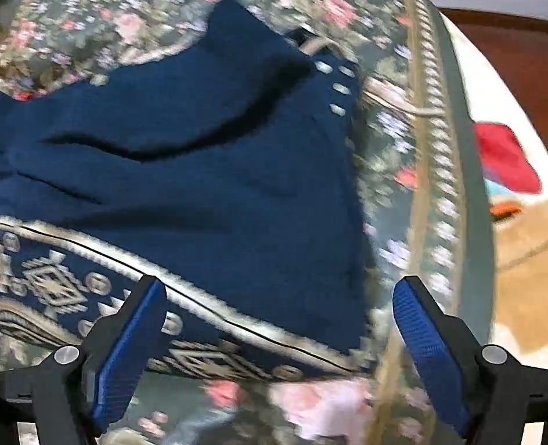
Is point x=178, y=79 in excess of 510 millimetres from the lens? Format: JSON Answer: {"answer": false}
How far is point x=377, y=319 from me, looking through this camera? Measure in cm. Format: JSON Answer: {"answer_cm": 20.5}
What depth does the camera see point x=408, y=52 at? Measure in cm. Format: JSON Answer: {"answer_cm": 36.0}
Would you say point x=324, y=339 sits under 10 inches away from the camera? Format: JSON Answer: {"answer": true}
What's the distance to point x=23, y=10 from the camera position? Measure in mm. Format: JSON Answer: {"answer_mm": 425}
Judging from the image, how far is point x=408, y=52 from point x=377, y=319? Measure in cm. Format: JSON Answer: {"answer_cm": 31.3}
